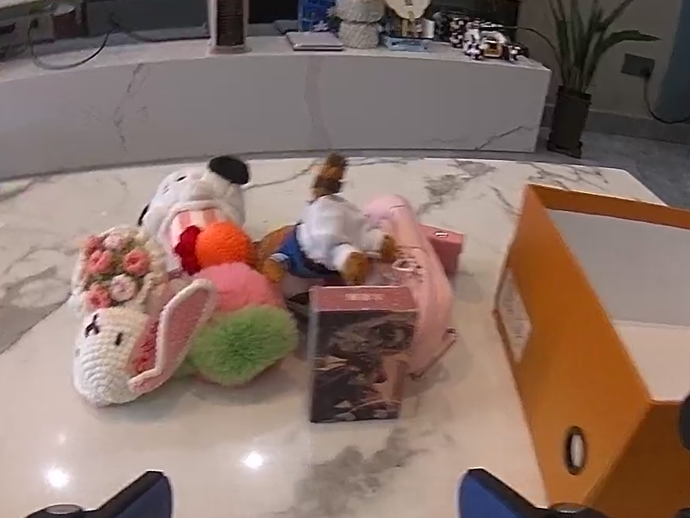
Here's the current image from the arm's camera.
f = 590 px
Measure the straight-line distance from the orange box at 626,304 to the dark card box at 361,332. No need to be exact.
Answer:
27cm
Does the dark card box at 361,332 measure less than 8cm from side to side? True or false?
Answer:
true
